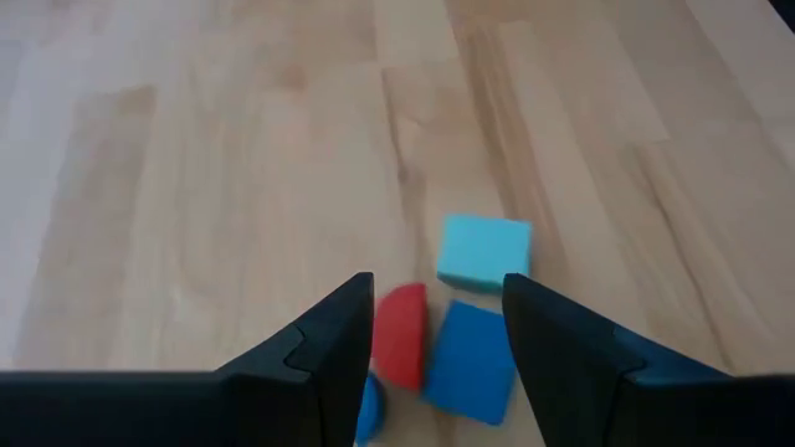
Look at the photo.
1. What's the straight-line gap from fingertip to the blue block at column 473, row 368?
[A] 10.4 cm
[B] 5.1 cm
[B]
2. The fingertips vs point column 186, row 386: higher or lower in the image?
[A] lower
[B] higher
[B]
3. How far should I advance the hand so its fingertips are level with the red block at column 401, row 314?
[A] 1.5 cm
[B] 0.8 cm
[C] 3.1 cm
[C]
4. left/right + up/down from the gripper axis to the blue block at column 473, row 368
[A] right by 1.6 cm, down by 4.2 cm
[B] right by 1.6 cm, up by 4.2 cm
[A]
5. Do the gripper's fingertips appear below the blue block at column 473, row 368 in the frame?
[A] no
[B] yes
[A]
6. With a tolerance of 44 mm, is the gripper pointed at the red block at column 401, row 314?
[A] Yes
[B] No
[A]
